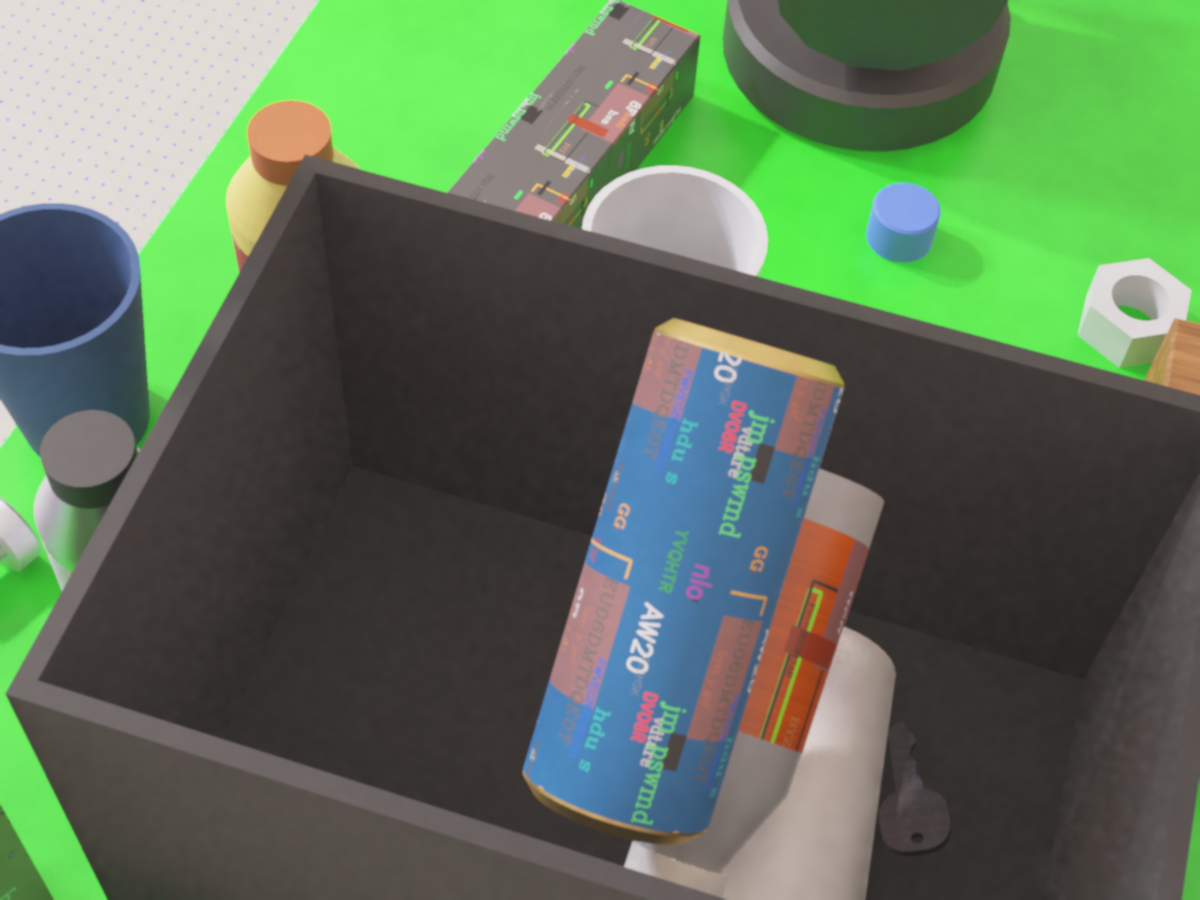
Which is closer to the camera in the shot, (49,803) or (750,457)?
(750,457)

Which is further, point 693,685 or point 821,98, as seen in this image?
point 821,98

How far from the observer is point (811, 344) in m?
0.577

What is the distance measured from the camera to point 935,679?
682 mm

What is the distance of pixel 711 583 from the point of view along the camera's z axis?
0.479 m

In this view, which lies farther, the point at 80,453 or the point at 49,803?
the point at 49,803

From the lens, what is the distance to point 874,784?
60.3 cm

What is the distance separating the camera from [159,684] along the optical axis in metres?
0.576

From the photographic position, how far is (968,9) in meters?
0.769

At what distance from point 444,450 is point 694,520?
23.2 cm

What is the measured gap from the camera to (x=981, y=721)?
2.208 feet

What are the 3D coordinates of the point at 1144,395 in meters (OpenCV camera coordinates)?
(0.161, -0.016, 0.550)

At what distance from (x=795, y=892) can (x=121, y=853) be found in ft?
0.666

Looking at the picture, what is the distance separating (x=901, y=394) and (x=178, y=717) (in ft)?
0.834

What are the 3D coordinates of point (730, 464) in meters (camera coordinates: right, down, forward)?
(0.033, 0.004, 0.476)

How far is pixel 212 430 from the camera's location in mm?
559

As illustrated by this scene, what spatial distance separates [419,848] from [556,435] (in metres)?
0.216

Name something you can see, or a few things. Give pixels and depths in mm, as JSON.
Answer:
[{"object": "cylinder", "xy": [903, 222], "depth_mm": 782}, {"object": "cup", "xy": [61, 303], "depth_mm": 714}]
